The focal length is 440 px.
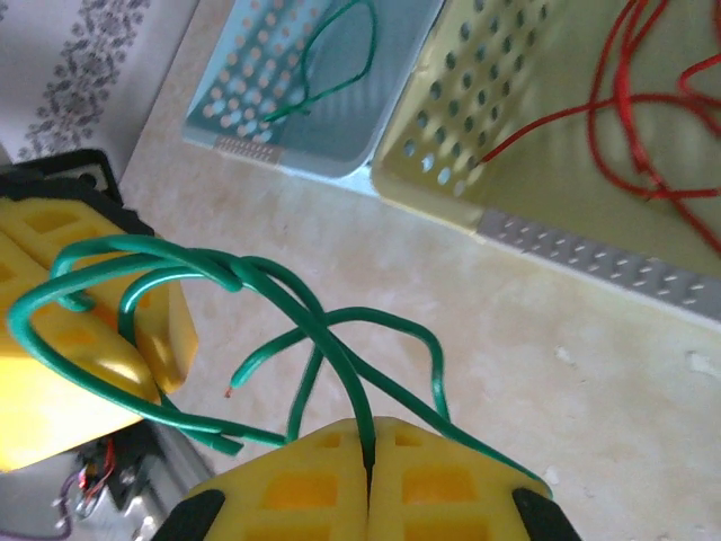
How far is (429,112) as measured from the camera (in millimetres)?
208

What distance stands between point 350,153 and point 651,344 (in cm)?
22.7

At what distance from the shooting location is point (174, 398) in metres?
0.398

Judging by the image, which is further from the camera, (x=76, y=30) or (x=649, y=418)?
(x=76, y=30)

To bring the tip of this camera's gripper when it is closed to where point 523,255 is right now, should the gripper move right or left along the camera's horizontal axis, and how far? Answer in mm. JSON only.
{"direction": "right", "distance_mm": 54}

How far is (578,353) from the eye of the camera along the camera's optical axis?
20.5cm

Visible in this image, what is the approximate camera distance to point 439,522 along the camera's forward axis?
0.058 meters

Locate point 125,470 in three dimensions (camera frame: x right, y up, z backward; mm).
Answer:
(-214, -178, -399)

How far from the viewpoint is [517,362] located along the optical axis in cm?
22.1

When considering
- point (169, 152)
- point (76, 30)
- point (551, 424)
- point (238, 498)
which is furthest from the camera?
point (76, 30)

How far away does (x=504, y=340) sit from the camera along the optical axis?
0.228m

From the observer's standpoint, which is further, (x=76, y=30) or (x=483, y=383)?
(x=76, y=30)

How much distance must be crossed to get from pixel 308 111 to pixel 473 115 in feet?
0.607

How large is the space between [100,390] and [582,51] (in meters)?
0.268

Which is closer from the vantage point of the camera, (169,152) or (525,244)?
(525,244)

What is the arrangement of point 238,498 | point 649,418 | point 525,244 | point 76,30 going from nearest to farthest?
point 238,498
point 525,244
point 649,418
point 76,30

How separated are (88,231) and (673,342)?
0.710 ft

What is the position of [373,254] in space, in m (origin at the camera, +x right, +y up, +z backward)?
(0.008, 0.014, -0.296)

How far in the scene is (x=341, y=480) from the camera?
0.066 m

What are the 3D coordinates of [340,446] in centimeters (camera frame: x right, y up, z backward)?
(-0.4, -3.0, -7.7)

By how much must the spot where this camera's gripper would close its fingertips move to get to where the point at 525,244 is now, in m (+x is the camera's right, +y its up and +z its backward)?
(0.054, 0.046, -0.054)

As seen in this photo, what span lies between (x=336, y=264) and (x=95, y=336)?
0.761 ft

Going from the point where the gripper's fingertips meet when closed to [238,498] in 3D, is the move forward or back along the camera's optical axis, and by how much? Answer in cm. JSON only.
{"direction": "back", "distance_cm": 3.2}

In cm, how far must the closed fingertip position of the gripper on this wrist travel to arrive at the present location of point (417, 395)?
16.3

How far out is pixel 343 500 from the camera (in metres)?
0.061

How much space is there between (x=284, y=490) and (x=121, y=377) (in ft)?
0.134

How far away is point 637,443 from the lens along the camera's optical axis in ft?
0.598
